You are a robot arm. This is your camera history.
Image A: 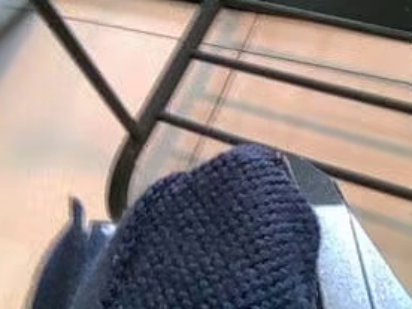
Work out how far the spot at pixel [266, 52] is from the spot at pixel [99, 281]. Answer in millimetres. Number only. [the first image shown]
928

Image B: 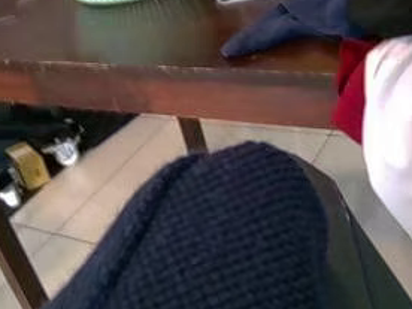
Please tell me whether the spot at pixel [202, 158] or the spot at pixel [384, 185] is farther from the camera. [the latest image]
spot at pixel [384, 185]

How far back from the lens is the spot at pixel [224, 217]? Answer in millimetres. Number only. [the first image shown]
70

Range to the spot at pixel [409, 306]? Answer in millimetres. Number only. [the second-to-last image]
78

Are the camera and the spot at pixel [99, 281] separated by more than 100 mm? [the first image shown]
No

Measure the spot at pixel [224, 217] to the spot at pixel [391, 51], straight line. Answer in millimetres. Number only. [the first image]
905

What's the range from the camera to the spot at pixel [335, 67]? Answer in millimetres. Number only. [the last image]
507

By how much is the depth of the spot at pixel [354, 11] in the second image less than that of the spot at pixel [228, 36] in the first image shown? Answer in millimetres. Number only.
537

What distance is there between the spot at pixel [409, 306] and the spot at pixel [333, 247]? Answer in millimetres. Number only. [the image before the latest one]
12

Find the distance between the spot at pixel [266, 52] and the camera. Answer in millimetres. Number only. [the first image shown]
973

